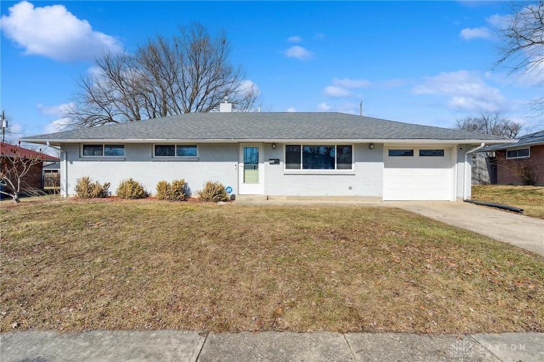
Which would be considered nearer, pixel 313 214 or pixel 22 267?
pixel 22 267

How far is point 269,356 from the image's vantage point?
250cm

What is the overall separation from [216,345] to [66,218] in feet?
22.4

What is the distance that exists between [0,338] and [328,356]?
3105mm

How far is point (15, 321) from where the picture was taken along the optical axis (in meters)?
3.05

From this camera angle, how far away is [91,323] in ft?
9.88

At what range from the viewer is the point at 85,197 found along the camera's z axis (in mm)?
11406

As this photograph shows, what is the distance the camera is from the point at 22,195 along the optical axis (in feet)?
51.5

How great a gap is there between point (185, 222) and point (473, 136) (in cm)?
1082

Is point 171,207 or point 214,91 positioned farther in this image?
point 214,91

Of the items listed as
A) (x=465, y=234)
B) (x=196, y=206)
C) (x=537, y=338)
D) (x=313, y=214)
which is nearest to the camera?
(x=537, y=338)

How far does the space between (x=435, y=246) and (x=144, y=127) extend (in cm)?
1182

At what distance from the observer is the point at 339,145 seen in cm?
1160

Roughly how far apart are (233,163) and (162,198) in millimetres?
3057

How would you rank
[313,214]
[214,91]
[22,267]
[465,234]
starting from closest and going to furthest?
[22,267]
[465,234]
[313,214]
[214,91]

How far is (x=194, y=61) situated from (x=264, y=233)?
25813mm

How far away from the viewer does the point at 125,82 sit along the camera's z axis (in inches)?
1057

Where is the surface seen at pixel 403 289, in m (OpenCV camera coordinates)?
(1.64, 1.35, 3.63)

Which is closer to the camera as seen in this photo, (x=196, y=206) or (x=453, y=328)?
(x=453, y=328)

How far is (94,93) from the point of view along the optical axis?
26297 mm

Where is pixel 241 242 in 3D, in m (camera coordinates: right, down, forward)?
(-0.56, 1.15, 5.43)

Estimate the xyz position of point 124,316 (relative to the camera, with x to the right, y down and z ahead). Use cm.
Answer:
(-158, 145, 312)

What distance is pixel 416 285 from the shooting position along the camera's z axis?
371cm
